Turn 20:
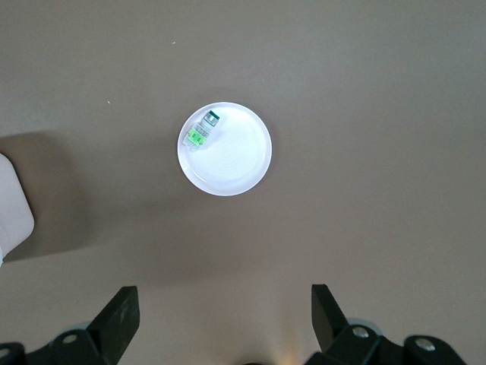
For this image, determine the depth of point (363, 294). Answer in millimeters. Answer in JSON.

{"value_mm": 691}

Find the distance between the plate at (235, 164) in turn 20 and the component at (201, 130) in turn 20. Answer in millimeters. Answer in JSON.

{"value_mm": 100}

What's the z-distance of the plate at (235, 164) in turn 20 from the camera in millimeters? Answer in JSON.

{"value_mm": 600}

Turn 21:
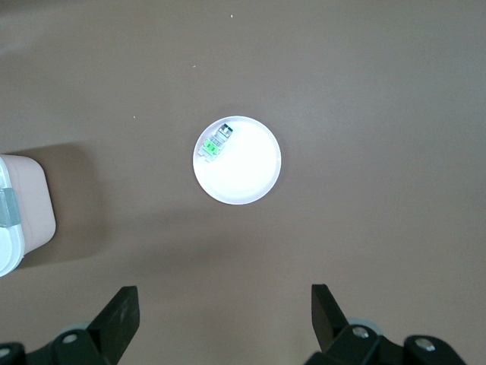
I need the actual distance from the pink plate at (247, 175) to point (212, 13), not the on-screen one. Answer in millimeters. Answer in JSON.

{"value_mm": 344}

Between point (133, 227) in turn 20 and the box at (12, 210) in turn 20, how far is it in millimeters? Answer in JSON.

{"value_mm": 218}

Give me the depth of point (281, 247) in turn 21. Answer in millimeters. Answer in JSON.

{"value_mm": 647}

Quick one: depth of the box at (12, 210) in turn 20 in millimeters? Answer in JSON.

{"value_mm": 545}

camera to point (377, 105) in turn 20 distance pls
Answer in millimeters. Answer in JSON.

{"value_mm": 579}

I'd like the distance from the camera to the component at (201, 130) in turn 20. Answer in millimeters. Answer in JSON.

{"value_mm": 553}

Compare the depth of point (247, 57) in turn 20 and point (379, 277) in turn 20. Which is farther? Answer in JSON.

{"value": "point (379, 277) in turn 20"}

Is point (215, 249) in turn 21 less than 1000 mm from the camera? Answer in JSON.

{"value": true}

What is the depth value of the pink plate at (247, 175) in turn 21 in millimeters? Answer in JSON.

{"value_mm": 634}

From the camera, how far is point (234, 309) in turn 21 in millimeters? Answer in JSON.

{"value_mm": 662}

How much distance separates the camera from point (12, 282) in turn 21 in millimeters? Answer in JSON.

{"value_mm": 668}

